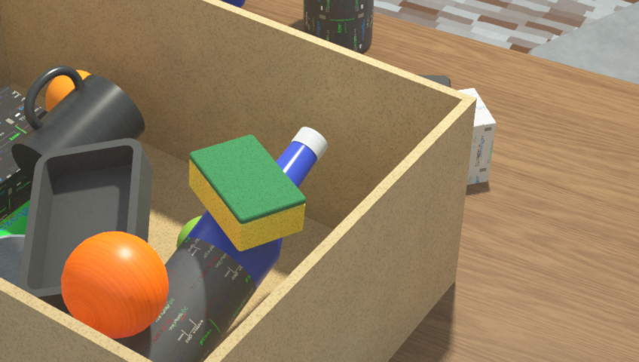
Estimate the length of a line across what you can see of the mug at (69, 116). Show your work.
Physical span ≈ 7.9 cm
Edge pixels: (49, 69), (81, 145)
Span in pixels = √((81 − 49)² + (145 − 69)²) = 82 px
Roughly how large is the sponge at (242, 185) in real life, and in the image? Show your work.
Physical span ≈ 10.0 cm
Edge pixels: (213, 146), (281, 237)
Span in pixels = √((281 − 213)² + (237 − 146)²) = 114 px
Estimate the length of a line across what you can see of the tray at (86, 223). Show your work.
Physical span ≈ 10.7 cm
Edge pixels: (28, 215), (147, 232)
Span in pixels = √((147 − 28)² + (232 − 215)²) = 120 px
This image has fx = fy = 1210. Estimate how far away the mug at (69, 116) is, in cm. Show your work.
Distance = focal length × physical span ÷ span in pixels = 1210 × 7.9 ÷ 82 = 116.6 cm
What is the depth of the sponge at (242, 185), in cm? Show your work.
Distance = focal length × physical span ÷ span in pixels = 1210 × 10.0 ÷ 114 = 106.1 cm
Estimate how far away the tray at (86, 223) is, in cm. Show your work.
Distance = focal length × physical span ÷ span in pixels = 1210 × 10.7 ÷ 120 = 107.9 cm
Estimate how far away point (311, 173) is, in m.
1.211
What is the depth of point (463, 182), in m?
1.100
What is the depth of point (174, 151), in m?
1.320
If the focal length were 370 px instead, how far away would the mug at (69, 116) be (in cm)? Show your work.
Distance = focal length × physical span ÷ span in pixels = 370 × 7.9 ÷ 82 = 35.6 cm
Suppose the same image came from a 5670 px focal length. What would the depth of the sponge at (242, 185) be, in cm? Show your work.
Distance = focal length × physical span ÷ span in pixels = 5670 × 10.0 ÷ 114 = 497.4 cm
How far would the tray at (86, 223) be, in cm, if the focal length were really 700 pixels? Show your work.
Distance = focal length × physical span ÷ span in pixels = 700 × 10.7 ÷ 120 = 62.4 cm
